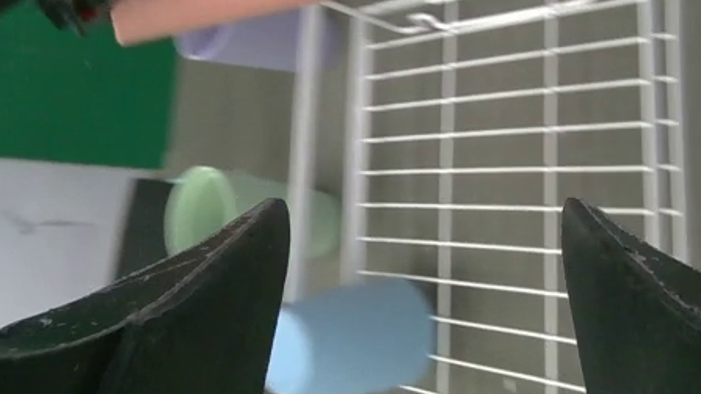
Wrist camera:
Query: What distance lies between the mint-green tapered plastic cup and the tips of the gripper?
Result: 42.3 cm
